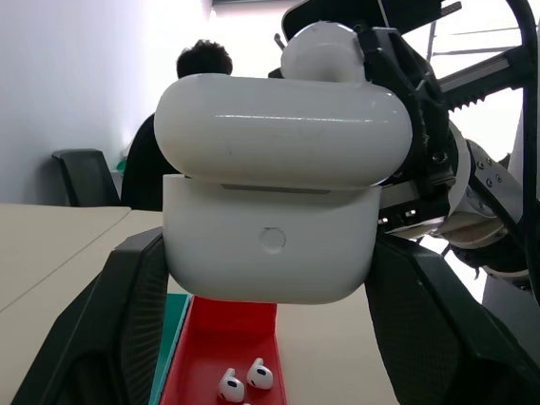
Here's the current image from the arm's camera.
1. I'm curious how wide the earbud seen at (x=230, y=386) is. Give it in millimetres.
Roughly 16 mm.
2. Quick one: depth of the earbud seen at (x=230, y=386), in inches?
9.5 in or so.
